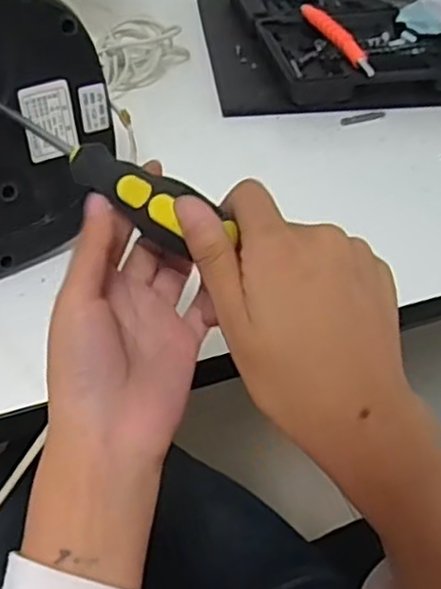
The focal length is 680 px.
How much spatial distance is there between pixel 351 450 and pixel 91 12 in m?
0.694

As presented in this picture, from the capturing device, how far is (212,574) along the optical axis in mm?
509

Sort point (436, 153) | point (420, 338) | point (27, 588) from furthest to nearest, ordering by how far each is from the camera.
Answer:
point (420, 338) → point (436, 153) → point (27, 588)

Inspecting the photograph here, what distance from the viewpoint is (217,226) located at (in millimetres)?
276

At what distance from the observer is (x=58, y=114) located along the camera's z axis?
1.482ft

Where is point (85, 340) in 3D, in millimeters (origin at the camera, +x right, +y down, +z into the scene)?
(-58, 19, 291)

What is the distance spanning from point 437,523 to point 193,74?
0.585 metres

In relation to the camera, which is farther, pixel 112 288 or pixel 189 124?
pixel 189 124

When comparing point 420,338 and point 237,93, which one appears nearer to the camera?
point 237,93

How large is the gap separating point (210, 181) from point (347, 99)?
15.4 cm

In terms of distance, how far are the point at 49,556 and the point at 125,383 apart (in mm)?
74

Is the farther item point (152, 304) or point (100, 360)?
point (152, 304)

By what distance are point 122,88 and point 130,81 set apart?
0.063 ft

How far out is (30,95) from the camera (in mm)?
438

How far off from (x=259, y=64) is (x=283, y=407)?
0.532 meters

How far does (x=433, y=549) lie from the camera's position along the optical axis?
274mm

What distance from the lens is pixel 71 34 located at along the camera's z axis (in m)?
0.430

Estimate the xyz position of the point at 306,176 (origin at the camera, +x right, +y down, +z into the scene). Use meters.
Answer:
(0.081, -0.112, 0.648)

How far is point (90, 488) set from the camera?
0.927 feet

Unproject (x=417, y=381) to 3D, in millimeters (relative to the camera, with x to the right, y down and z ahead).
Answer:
(272, 118, 968)

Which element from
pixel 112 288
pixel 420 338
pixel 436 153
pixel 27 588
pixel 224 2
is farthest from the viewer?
pixel 420 338

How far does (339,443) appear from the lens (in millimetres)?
268

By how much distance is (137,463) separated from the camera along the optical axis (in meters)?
0.293
